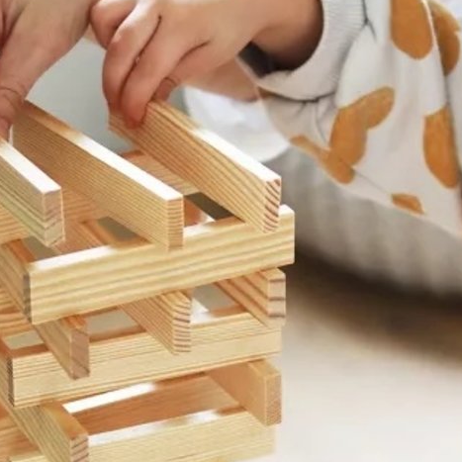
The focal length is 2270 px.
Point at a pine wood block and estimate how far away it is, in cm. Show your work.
Location: (138, 357)
Endpoints: (8, 383), (281, 331)
Size in pixels = sqrt((281 - 8)^2 + (383 - 331)^2) = 278 px
True size: about 11.2 cm
Distance from the camera = focal length * true size / size in pixels = 2270 * 11.2 / 278 = 91.5 cm
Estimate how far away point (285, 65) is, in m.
1.125
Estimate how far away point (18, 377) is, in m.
0.908
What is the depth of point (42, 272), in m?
0.867
